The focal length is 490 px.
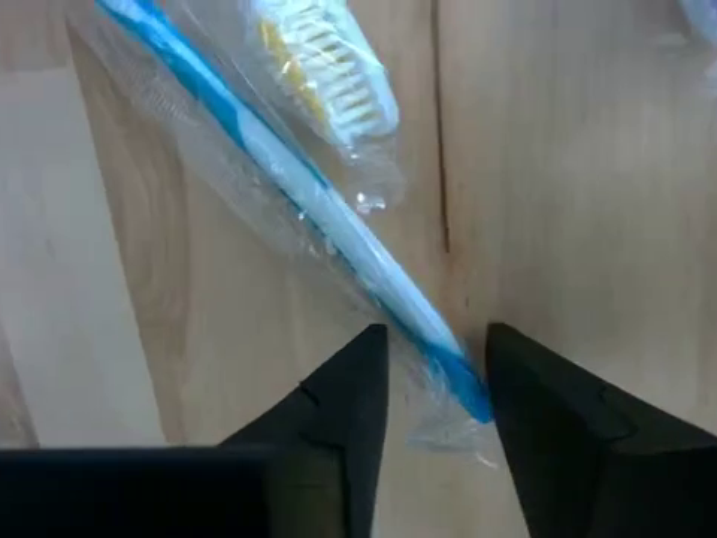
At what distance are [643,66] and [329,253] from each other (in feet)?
0.233

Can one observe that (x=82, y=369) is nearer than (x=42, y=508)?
No

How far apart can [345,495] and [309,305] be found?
5.5cm

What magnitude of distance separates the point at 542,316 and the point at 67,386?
0.421ft

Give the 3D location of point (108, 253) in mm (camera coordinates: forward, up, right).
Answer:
(126, 4, -62)

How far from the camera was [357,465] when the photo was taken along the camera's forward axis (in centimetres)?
7.2

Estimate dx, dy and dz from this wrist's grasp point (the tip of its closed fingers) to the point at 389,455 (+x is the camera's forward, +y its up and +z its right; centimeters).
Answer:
(1.1, -2.8, -1.3)

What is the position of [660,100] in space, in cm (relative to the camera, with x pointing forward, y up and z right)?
(8.2, 3.0, 5.5)

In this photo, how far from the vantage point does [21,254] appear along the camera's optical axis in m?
0.134

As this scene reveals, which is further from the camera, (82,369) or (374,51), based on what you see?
(82,369)

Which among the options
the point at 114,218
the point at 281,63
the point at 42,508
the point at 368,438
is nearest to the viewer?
the point at 42,508

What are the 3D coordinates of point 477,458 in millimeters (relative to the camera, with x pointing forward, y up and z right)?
(113, -44, 28)

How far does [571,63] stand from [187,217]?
0.088 m

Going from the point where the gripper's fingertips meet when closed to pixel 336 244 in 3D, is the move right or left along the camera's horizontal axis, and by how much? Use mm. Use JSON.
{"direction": "left", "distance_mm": 25}

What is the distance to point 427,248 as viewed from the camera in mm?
103

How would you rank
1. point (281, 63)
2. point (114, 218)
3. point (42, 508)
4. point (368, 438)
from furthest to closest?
1. point (114, 218)
2. point (281, 63)
3. point (368, 438)
4. point (42, 508)

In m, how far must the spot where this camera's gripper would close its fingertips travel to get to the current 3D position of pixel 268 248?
0.047

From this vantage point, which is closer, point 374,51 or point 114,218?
point 374,51

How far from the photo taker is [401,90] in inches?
3.75

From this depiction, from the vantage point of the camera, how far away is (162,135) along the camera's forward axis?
11.3 centimetres

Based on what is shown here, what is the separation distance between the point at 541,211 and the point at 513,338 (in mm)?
26

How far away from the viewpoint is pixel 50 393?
0.145m

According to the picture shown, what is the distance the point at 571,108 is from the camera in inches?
3.44

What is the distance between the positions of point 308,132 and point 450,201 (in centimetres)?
3.3

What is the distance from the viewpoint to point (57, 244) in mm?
130

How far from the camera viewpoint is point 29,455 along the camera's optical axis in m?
0.038

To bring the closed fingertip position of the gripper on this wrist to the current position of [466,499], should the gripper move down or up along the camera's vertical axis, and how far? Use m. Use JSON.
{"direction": "down", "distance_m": 0.039}
